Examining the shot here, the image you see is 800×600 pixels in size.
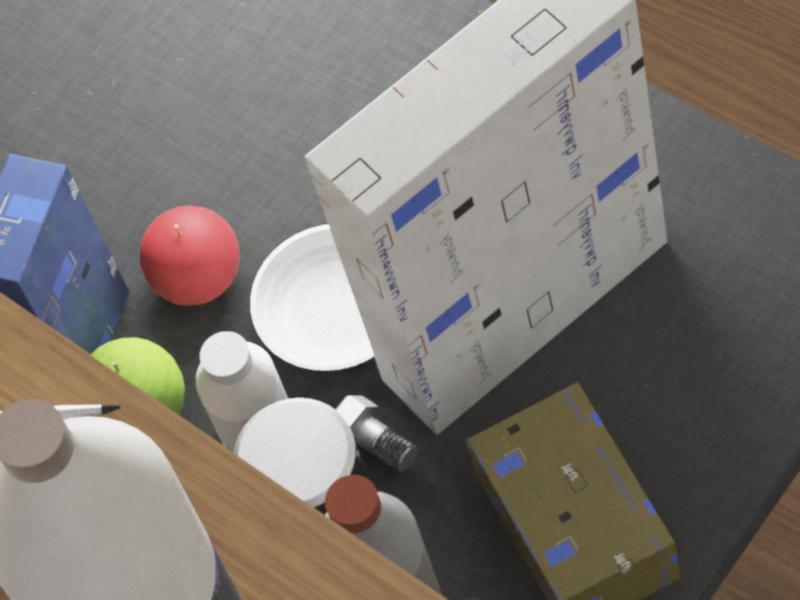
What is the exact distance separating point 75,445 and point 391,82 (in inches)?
31.74

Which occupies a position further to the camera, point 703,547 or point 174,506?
point 703,547

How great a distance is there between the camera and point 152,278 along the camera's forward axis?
5.901 ft

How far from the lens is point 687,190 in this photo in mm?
1818

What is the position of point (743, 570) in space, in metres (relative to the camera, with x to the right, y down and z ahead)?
(0.289, 0.228, 2.342)

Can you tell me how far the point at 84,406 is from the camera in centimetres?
145.2

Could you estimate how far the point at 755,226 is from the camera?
1799 millimetres

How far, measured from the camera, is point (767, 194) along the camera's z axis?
180.8 centimetres

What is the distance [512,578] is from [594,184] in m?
0.248

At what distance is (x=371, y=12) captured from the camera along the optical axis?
1.921m

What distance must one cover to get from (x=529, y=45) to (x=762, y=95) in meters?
1.039

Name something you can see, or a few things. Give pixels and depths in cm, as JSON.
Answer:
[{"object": "box", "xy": [573, 503], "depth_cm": 166.3}]

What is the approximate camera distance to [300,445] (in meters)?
1.650

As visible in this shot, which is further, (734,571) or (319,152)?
(734,571)

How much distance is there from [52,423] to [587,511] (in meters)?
0.610

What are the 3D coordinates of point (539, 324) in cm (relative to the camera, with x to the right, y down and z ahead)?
(8.8, 1.5, 175.5)

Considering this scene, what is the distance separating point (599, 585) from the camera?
5.389ft
